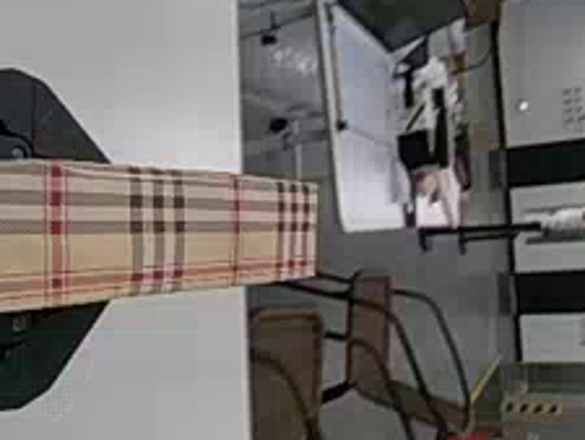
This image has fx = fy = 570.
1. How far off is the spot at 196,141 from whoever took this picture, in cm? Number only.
50.4
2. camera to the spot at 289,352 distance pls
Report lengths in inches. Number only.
58.0
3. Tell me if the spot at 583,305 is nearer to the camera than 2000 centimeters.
Yep.
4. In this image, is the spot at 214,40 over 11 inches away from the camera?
Yep.
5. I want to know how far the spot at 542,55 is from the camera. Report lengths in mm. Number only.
8902
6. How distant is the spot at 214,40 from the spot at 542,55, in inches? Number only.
380.1
